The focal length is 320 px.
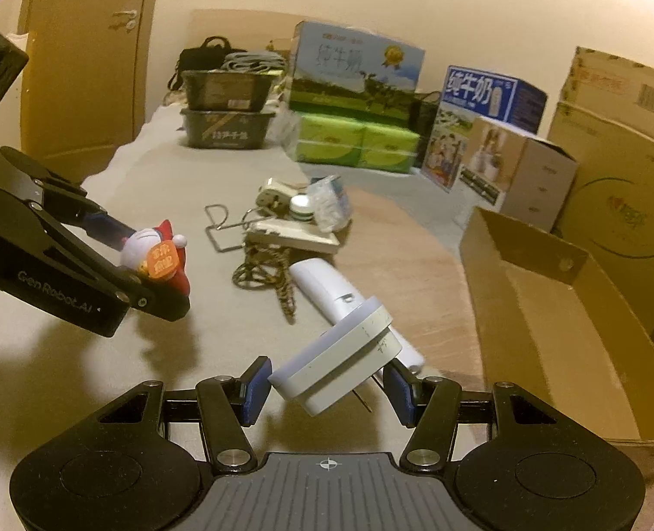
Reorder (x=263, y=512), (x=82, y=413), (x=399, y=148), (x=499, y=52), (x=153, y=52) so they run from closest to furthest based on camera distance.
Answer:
(x=263, y=512) < (x=82, y=413) < (x=399, y=148) < (x=499, y=52) < (x=153, y=52)

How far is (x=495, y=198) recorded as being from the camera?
0.406 metres

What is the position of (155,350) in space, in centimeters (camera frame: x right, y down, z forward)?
(-12.1, 5.8, 19.8)

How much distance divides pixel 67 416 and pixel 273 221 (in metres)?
0.283

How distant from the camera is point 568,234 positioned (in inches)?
16.11

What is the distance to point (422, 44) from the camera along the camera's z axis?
1.582 meters

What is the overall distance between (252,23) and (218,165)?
4.310 feet

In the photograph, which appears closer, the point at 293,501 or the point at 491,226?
the point at 293,501

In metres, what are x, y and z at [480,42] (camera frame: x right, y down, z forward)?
(0.755, -1.130, 1.189)

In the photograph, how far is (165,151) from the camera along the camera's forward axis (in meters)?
0.579

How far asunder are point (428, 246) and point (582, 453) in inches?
14.82

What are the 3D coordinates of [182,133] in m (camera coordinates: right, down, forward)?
(-0.363, -0.340, 0.712)

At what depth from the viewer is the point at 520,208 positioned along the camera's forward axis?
40.0 cm

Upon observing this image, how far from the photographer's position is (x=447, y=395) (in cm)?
8.1

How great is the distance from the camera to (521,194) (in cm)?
38.7

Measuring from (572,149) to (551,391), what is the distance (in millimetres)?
392

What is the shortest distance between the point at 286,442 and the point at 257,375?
0.274ft

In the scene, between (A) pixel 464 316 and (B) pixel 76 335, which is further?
(A) pixel 464 316

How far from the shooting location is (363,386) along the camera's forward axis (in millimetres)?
207

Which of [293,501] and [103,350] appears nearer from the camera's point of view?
[293,501]

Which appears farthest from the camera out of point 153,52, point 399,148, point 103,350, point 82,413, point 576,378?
point 153,52

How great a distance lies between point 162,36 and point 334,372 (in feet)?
6.088

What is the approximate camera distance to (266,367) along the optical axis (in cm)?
11.9
